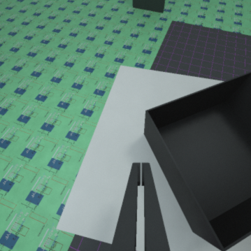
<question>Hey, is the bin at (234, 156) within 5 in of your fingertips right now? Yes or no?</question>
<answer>No.</answer>
